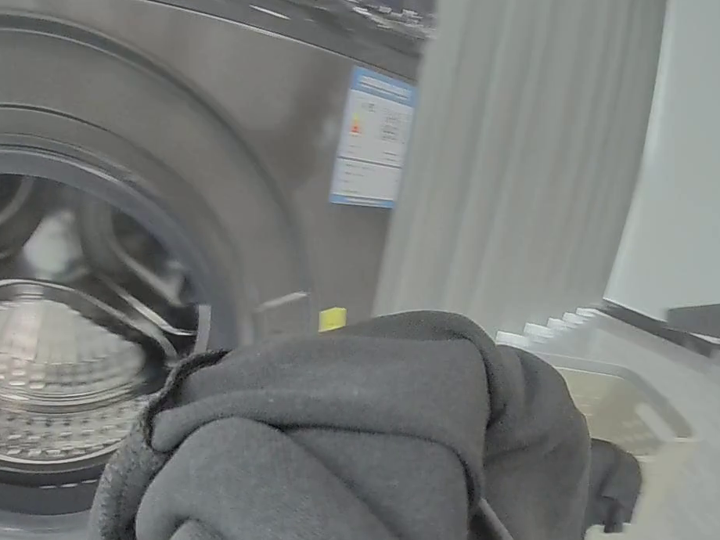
Say the depth of the label @ 370,138. Measure in inches. Return JSON.
Answer:
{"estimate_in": 12.8}
Can you estimate how long the label @ 370,138 is? Measure in inches. Return JSON.
Answer:
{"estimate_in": 4.4}
